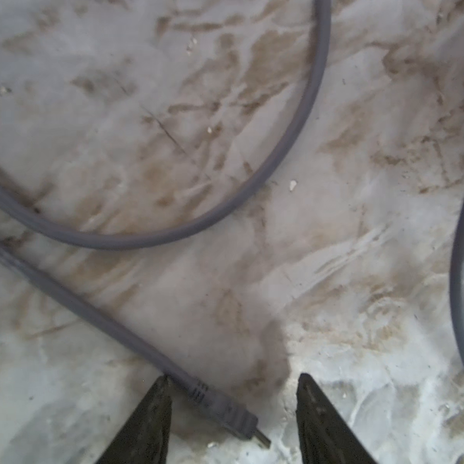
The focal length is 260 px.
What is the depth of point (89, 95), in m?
0.087
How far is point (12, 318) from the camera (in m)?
0.089
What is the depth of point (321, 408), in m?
0.076
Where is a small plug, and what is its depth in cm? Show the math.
Location: (230, 413)
Edges: (194, 387), (270, 443)
Size in pixels = sqrt((270 - 194)^2 + (443 - 387)^2) = 94 px
Physical size ≈ 3.8 cm
Depth = focal length * physical size / size in pixels = 260 * 3.8 / 94 = 10.5 cm
